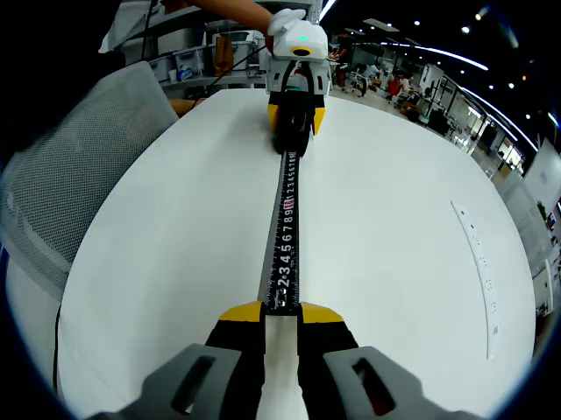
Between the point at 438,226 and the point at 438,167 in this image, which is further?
the point at 438,167

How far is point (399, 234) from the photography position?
0.191 metres

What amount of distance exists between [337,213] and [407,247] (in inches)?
3.74

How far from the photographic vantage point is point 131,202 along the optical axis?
0.583 ft

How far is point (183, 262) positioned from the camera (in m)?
0.145

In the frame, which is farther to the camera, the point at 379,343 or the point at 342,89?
the point at 342,89

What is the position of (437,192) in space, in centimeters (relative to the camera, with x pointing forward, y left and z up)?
(26.3, -29.0, 4.8)

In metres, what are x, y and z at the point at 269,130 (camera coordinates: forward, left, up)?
(0.303, 0.029, 0.154)

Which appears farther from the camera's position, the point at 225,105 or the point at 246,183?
the point at 225,105

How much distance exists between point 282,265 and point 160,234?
12.8 cm

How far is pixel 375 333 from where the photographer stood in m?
0.122

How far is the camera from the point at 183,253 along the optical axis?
15.1cm

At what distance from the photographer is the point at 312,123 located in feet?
0.856

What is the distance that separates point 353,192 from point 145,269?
0.251 m

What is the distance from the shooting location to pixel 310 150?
10.69 inches

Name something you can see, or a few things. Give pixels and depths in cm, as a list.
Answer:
- blade (287, 241): 15.8 cm

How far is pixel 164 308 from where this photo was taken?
0.117m

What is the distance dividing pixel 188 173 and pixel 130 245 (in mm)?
120
